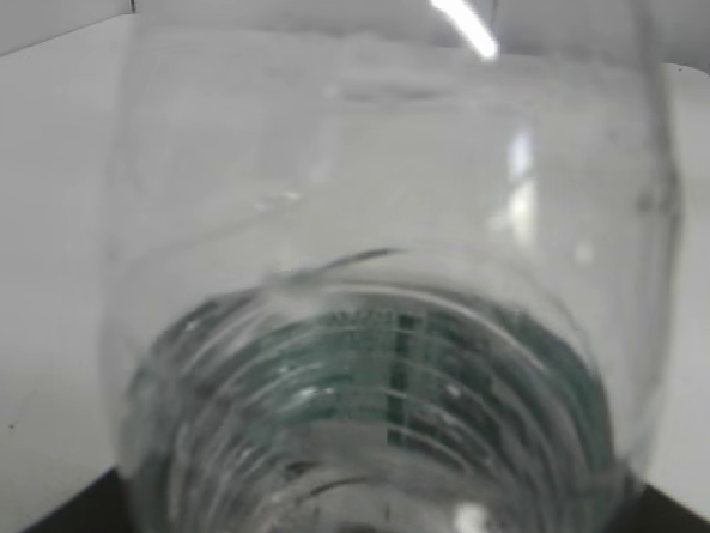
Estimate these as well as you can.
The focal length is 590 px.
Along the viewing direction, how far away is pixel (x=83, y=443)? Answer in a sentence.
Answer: In this image, the depth of pixel (x=83, y=443) is roughly 168 mm.
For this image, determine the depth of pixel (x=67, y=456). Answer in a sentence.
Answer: The distance between the camera and pixel (x=67, y=456) comes out to 164 mm.
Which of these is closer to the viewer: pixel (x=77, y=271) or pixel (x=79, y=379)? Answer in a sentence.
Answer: In the depth comparison of pixel (x=77, y=271) and pixel (x=79, y=379), the closer one is pixel (x=79, y=379).
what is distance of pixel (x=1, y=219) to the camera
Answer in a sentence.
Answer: The z-distance from the camera to pixel (x=1, y=219) is 262 mm.
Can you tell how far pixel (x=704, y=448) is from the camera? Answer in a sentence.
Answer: The estimated depth of pixel (x=704, y=448) from the camera is 176 mm.
